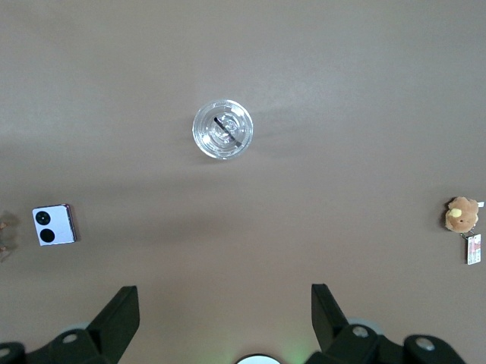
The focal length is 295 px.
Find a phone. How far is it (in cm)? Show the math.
Pixel: (54, 226)
Opposite edges: (51, 206), (57, 244)
Size in the image = sqrt((57 - 51)^2 + (244 - 206)^2) = 38 px
Actual size ≈ 8.5 cm
Distance = focal length * actual size / size in the image = 295 * 8.5 / 38 = 66.0 cm
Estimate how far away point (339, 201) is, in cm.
64.5
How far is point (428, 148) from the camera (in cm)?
62.7
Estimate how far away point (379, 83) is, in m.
0.603
